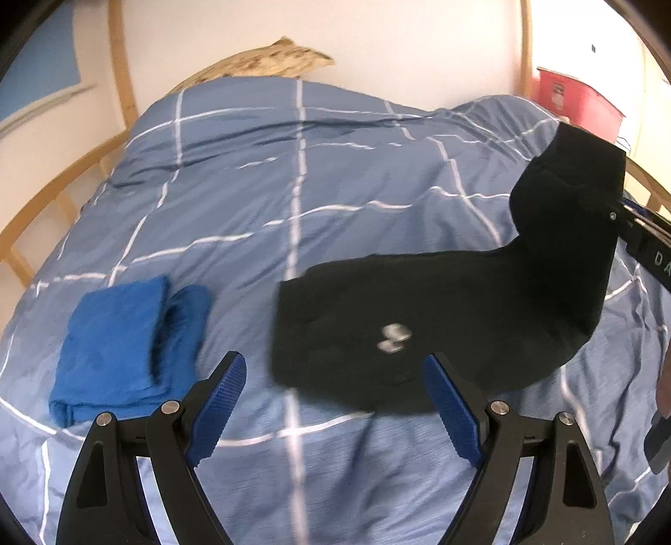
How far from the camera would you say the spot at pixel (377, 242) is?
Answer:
It's 34.5 cm away.
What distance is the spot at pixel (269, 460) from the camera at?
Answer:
Approximately 16.5 cm.
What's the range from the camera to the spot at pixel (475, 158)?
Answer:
That's 53.0 cm.
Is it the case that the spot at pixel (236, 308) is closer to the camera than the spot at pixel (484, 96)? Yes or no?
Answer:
Yes
